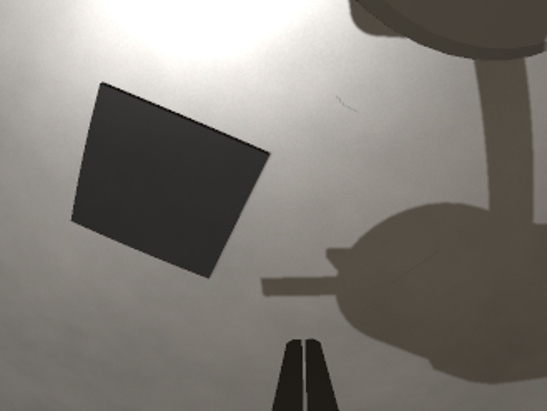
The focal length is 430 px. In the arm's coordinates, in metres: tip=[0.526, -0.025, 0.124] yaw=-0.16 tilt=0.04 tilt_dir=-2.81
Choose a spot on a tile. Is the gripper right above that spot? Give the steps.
Tile: at (162, 180)
Going straight down, the gripper lands at: (305, 236)
Error right in the picture ≈ -0.049 m
Error up in the picture ≈ 0.027 m
Picture right, in the arm's axes = (cos(yaw), sin(yaw)) = (cos(-0.16), sin(-0.16)) = (0.987, -0.159)
Picture up, in the arm's axes = (-sin(yaw), cos(yaw)) = (0.159, 0.987)
Move = error right × picture right + error up × picture up = -0.049 × (0.987, -0.159) + 0.027 × (0.159, 0.987) = (-0.044, 0.034) m
Target = tip + move = (0.526, -0.025) + (-0.044, 0.034) = (0.482, 0.009) m
Distance to move = √((-0.044)² + 0.034²) = 0.056 m
Lined up (within 0.02 m)? 0.056 ≥ 0.02, so no
